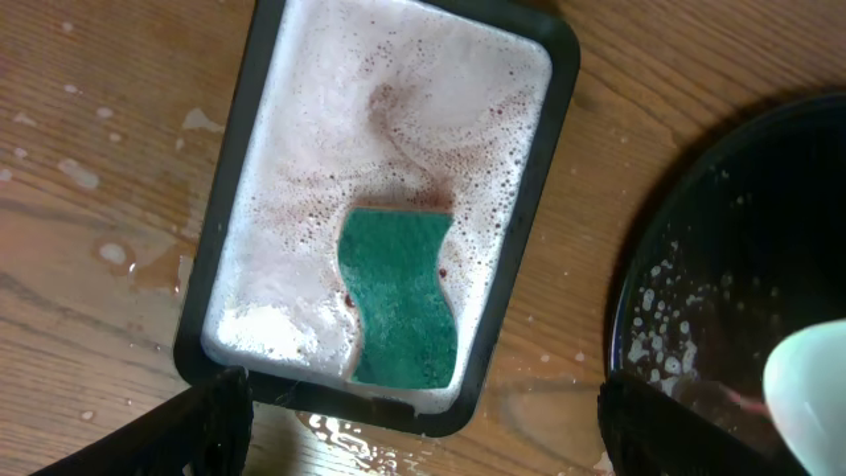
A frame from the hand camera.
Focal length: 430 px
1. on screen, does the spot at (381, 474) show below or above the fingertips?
The spot at (381, 474) appears below the fingertips in the image.
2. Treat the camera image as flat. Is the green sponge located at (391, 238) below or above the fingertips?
In the camera image, the green sponge located at (391, 238) is above the fingertips.
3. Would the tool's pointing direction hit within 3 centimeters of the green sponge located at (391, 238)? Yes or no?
no
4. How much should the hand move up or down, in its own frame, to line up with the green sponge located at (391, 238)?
Go 1.9 inches down.
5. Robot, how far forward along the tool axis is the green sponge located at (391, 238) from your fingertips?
6.8 inches in the pointing direction.
